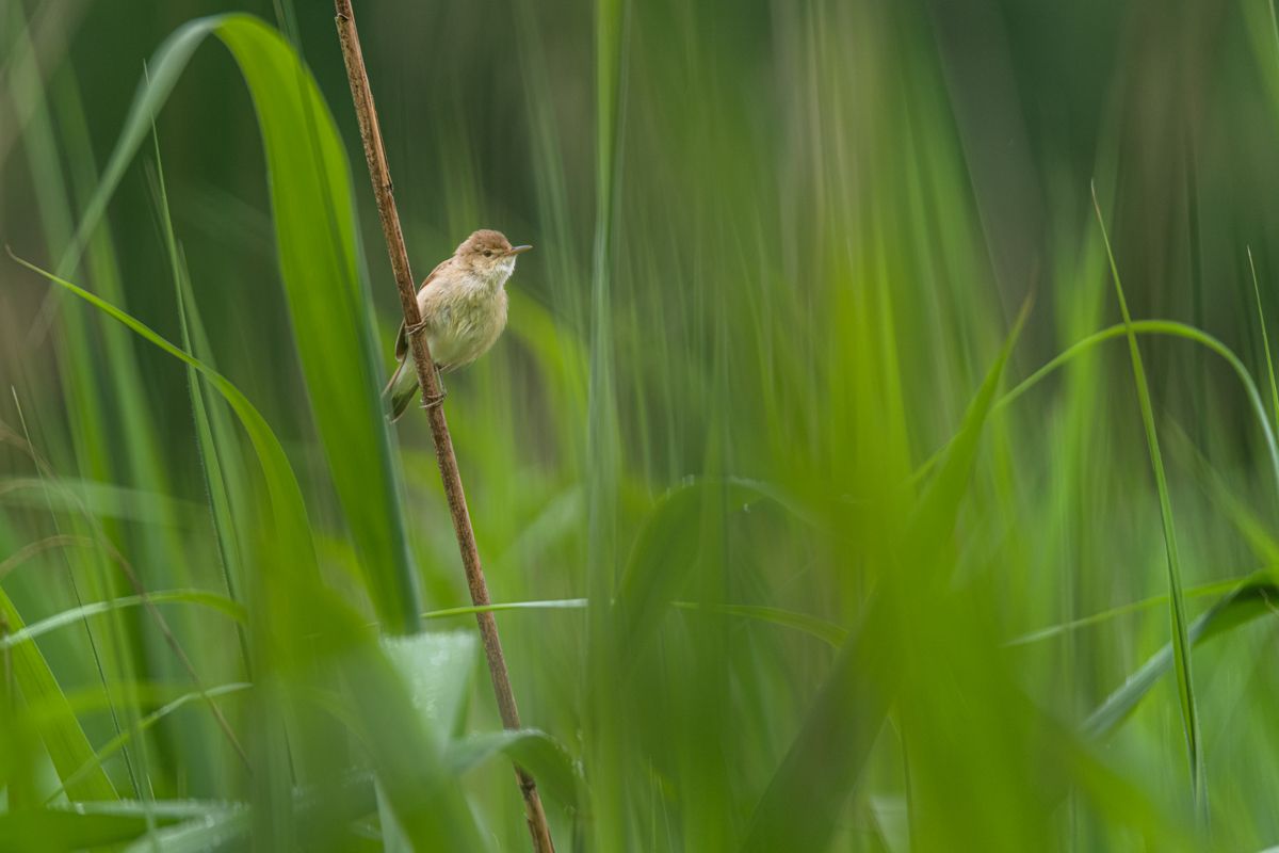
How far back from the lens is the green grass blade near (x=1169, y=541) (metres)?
1.000
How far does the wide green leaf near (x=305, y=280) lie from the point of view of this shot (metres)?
1.039
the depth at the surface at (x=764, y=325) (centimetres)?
87.3
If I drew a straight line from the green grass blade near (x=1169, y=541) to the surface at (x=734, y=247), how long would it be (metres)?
0.302
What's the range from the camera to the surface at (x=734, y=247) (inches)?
33.8
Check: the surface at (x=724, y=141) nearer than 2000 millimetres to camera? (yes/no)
yes
